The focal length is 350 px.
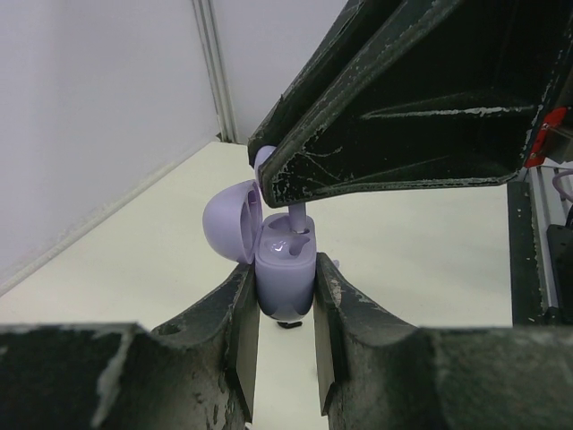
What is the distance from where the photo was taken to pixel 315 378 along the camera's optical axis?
1.281 ft

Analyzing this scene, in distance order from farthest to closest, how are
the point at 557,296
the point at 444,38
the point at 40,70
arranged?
the point at 40,70 → the point at 557,296 → the point at 444,38

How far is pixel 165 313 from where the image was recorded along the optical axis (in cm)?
48.2

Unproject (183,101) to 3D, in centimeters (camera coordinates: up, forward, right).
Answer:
(26.6, 82.4, -25.8)

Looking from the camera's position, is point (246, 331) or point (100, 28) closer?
point (246, 331)

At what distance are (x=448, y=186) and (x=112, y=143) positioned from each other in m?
0.700

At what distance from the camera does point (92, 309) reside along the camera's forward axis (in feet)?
1.629

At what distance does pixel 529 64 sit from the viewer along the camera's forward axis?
3.61 inches

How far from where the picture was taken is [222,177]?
77.4cm

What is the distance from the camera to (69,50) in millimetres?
564

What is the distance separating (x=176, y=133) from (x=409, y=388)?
86.3 centimetres

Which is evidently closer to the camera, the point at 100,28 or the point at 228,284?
the point at 228,284

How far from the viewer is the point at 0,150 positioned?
50.4 centimetres

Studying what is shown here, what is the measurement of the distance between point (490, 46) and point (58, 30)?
2.174 ft

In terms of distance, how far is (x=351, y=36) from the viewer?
104 millimetres

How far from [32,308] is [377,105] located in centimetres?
60.0

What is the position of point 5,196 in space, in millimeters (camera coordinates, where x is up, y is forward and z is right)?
(27, 522, -433)

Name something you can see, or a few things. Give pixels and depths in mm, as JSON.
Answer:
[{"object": "lavender charging case", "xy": [285, 269], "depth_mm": 106}]
